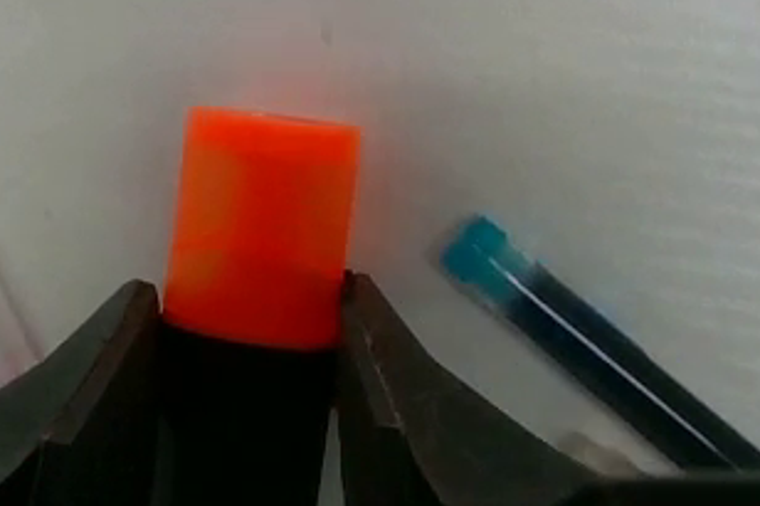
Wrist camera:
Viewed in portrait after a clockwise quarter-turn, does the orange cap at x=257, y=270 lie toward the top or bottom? top
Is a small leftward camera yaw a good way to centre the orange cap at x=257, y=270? yes
